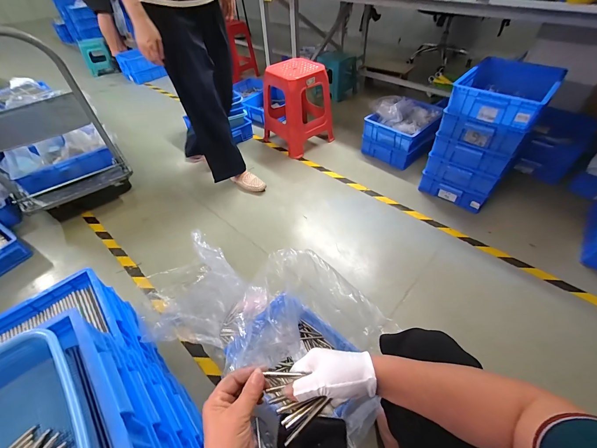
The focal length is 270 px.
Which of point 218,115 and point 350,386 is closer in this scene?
point 350,386

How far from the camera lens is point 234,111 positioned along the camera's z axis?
5.422 ft

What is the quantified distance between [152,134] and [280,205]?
1.207 meters

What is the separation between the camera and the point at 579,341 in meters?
0.966

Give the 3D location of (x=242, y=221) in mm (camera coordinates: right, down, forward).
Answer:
(-266, -11, 1298)

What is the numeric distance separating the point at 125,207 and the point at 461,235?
62.43 inches

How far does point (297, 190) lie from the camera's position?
1.385 meters

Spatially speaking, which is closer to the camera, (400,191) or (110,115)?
(400,191)

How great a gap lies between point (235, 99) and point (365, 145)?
2.679 feet

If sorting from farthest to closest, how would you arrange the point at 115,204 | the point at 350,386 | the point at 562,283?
the point at 115,204
the point at 562,283
the point at 350,386

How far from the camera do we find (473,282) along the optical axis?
1132mm

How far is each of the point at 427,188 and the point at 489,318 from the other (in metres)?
0.610

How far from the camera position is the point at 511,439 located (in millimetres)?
327

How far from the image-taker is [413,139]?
4.417ft

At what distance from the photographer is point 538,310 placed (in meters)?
1.019

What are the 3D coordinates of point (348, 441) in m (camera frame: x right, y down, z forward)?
(0.115, 0.502, 0.632)

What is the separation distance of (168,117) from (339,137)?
1323 mm

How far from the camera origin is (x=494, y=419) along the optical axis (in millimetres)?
336

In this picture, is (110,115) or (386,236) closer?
(386,236)

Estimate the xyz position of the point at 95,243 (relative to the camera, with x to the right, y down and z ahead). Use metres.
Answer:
(-0.903, 0.087, 1.219)

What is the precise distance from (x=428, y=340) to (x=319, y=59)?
1.996 metres

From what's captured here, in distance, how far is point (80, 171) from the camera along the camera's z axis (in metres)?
1.276

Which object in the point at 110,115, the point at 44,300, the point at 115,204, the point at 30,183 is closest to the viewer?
the point at 44,300
